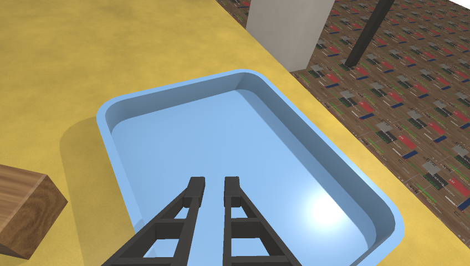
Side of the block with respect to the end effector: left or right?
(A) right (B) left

B

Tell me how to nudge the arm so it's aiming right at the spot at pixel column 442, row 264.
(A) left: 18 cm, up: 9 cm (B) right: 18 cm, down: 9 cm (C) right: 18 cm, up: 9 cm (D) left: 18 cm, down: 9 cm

B

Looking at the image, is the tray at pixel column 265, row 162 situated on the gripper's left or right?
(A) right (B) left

A

